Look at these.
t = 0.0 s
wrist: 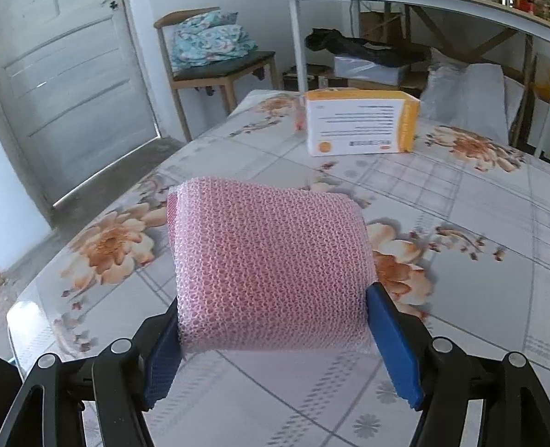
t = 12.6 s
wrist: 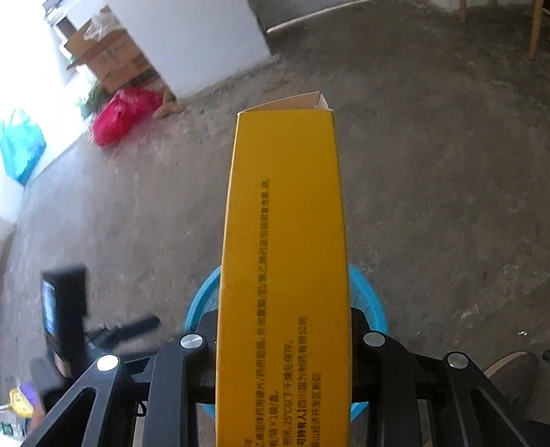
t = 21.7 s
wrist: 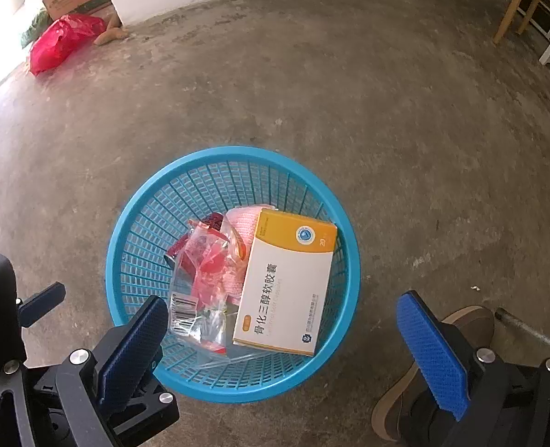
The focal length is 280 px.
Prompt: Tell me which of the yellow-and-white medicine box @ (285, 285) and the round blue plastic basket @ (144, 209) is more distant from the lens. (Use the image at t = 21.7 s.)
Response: The more distant is the round blue plastic basket.

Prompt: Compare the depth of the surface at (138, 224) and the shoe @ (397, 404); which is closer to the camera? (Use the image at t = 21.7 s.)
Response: The surface at (138, 224) is in front.

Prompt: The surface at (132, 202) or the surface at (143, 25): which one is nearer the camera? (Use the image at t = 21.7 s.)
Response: The surface at (132, 202) is the nearer one.

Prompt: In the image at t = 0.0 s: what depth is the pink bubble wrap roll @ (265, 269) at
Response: Close to 12 cm.

